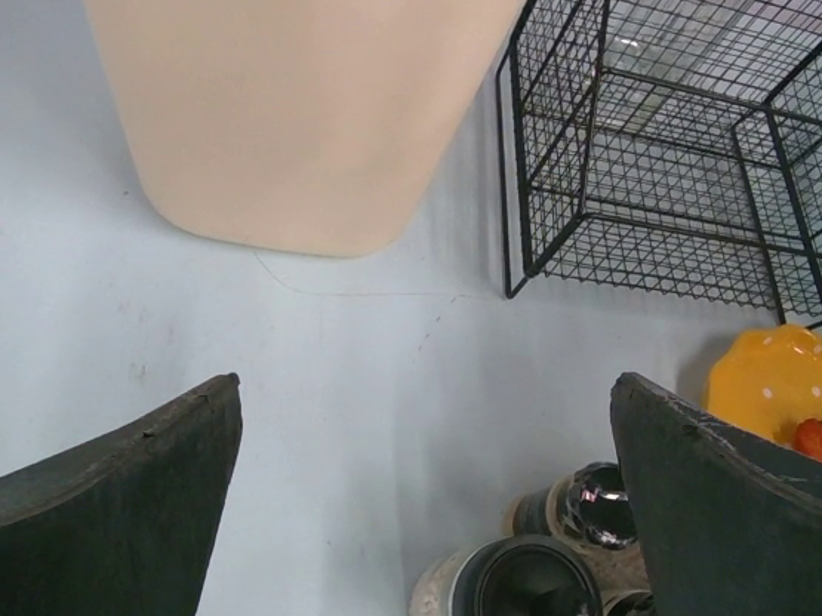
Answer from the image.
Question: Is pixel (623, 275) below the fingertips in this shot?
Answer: No.

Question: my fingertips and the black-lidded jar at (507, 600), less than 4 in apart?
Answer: No.

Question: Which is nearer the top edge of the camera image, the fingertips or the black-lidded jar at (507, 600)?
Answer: The fingertips.

